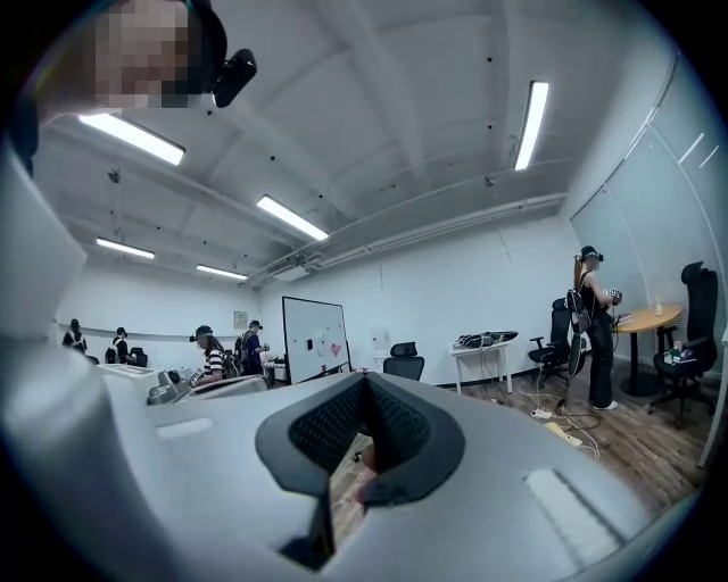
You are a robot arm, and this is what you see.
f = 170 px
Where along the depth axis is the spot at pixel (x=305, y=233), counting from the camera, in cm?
328.5 centimetres

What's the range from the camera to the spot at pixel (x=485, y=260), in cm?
254.6 centimetres

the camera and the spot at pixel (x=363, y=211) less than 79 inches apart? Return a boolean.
false

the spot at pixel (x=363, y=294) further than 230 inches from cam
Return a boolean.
false

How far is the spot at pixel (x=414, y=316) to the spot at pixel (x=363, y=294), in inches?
43.6 inches

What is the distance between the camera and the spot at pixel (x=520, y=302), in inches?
86.0 inches

